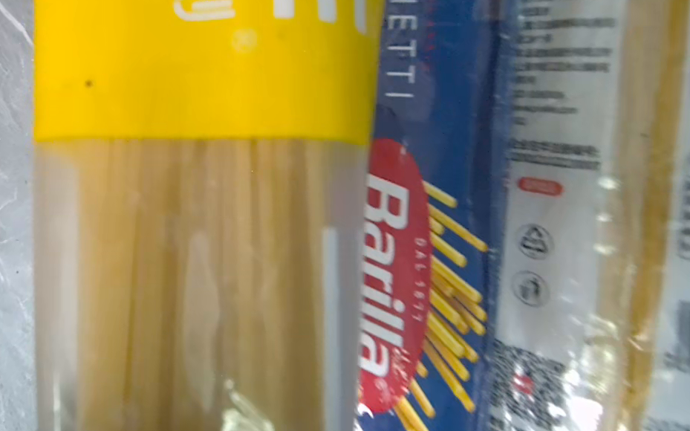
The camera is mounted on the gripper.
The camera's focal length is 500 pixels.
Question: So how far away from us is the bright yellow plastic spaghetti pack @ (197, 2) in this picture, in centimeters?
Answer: 6.1 cm

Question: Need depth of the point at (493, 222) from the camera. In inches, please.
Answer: 7.3 in

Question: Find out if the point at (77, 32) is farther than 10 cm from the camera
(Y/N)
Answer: N

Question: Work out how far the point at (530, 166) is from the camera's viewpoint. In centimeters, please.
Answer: 19.4 cm

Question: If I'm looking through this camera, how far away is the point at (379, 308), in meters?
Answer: 0.181 m

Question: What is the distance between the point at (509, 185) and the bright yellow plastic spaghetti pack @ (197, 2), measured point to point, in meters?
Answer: 0.156 m

